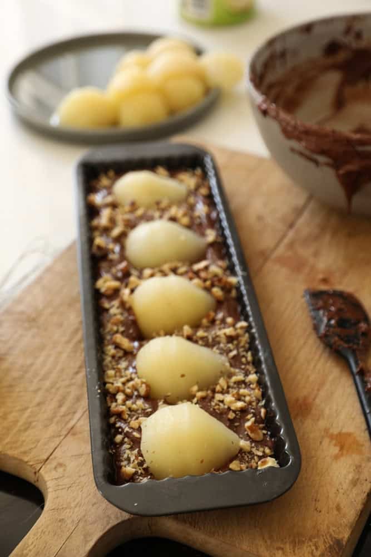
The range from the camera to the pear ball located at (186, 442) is 73.0 centimetres.
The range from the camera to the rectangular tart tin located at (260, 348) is 80.0 centimetres.
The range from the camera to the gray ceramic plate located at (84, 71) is 126.0 centimetres.
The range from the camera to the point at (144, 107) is 111.8 centimetres.
